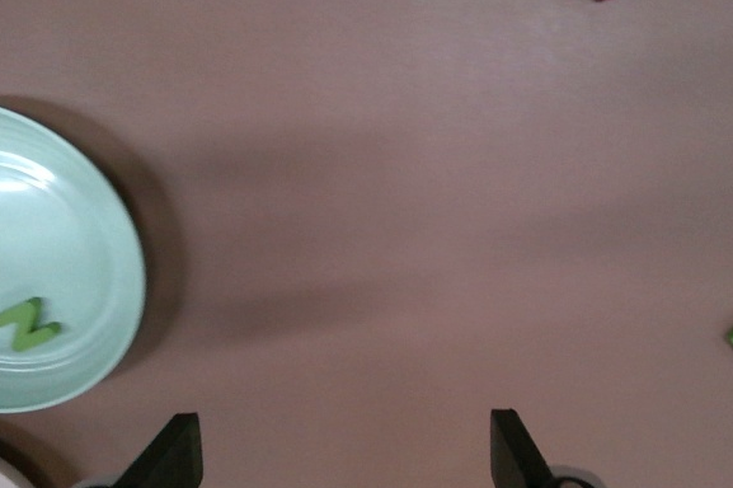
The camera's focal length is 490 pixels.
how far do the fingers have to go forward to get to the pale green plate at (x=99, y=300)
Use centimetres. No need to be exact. 16 cm
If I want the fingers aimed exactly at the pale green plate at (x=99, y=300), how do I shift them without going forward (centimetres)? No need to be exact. 17 cm left, 0 cm up
